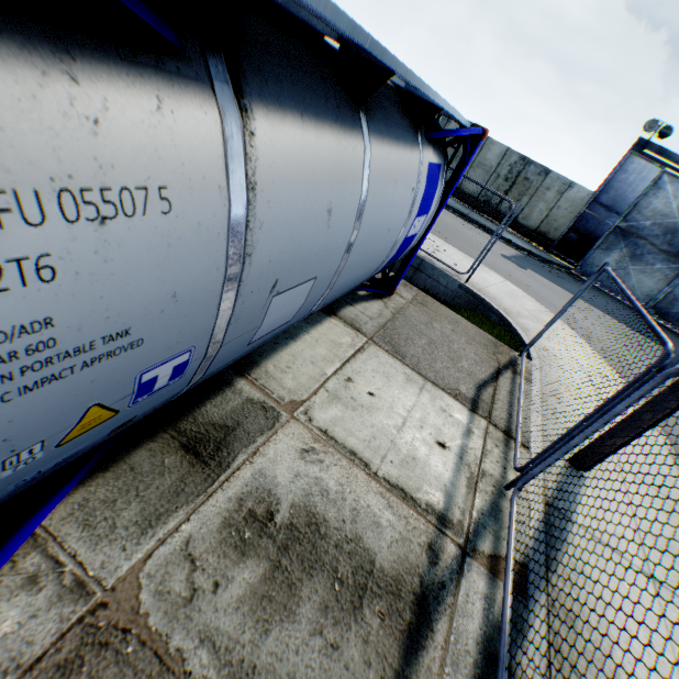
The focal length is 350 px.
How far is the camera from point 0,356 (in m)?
1.07

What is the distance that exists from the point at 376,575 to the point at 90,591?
1.91 meters

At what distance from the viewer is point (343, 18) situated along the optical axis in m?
1.61

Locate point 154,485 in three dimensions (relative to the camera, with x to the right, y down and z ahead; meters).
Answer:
(-1.37, 1.08, 2.61)

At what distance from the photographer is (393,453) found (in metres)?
3.79

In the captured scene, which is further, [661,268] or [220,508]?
[661,268]

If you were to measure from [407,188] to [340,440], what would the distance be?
2809 millimetres

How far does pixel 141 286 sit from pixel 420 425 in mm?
3627

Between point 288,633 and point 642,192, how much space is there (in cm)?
2272

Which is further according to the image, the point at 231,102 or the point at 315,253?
the point at 315,253

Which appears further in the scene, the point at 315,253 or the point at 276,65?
the point at 315,253

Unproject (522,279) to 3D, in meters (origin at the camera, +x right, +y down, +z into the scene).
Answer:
(6.88, -2.25, 13.16)

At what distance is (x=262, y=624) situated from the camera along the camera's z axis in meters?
2.24

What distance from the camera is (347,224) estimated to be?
287 cm

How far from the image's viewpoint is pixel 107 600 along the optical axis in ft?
6.72

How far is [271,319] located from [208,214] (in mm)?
1185

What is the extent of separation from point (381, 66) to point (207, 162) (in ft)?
5.81

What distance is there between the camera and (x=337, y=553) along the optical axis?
9.06 feet

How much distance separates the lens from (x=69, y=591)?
2.01 metres

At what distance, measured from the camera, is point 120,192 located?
1.19 m

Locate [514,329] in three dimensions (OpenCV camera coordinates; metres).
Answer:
(4.15, -0.25, 8.28)

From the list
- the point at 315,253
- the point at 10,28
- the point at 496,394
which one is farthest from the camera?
the point at 496,394

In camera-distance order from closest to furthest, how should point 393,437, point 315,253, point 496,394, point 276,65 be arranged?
point 276,65 → point 315,253 → point 393,437 → point 496,394
